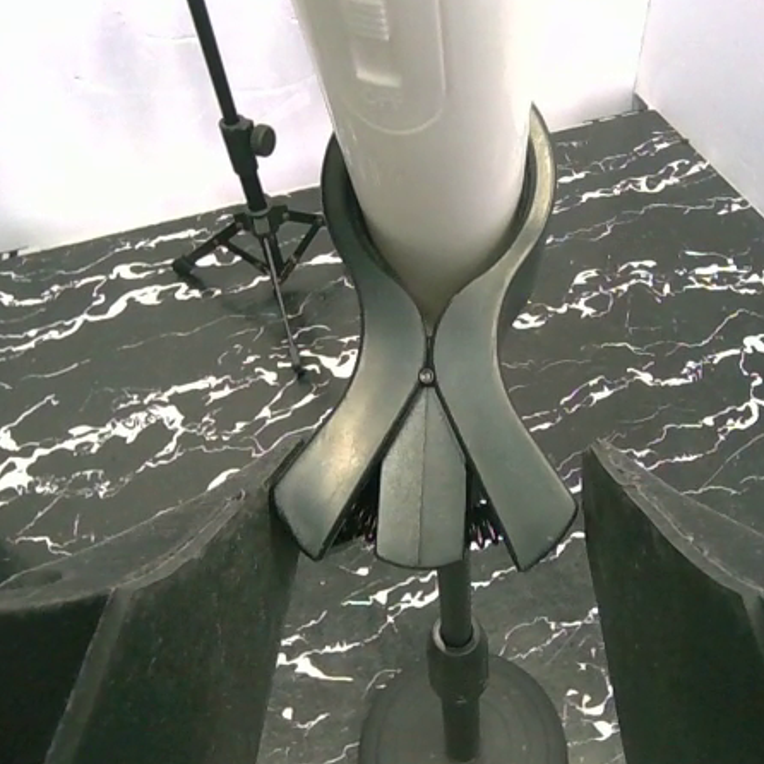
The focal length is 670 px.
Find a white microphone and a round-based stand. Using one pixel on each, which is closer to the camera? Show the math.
White microphone: pixel (411, 31), depth ≈ 7.8 cm
Round-based stand: pixel (523, 739), depth ≈ 35.9 cm
Depths: 7.8 < 35.9
Closer: white microphone
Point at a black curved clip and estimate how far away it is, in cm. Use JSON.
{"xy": [423, 463], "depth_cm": 11.9}
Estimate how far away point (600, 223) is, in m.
0.635
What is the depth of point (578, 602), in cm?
41.2
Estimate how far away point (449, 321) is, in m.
0.121
